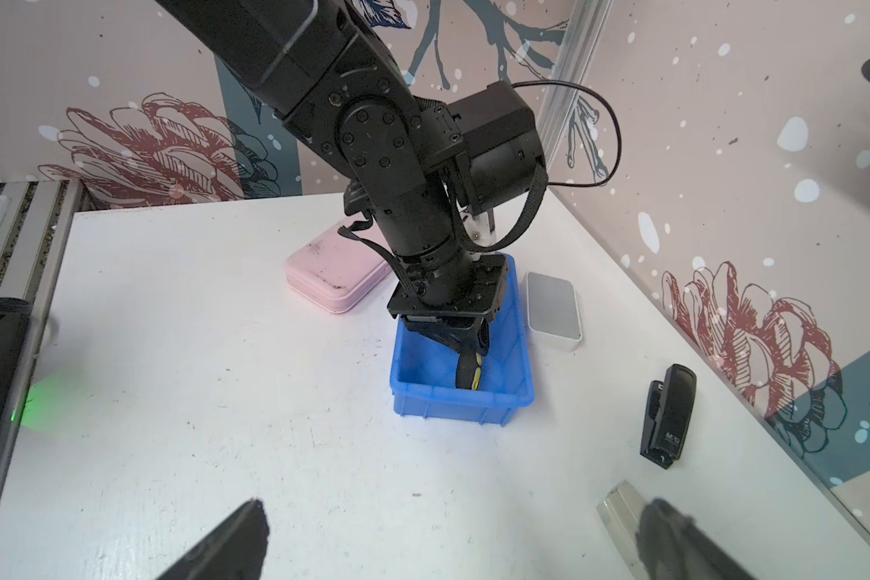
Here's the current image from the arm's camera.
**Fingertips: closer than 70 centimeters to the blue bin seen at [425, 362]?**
yep

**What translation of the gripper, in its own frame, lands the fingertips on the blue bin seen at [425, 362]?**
left: 3.4 centimeters, then down: 15.1 centimeters, then forward: 28.4 centimeters

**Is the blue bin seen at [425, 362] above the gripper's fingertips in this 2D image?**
yep

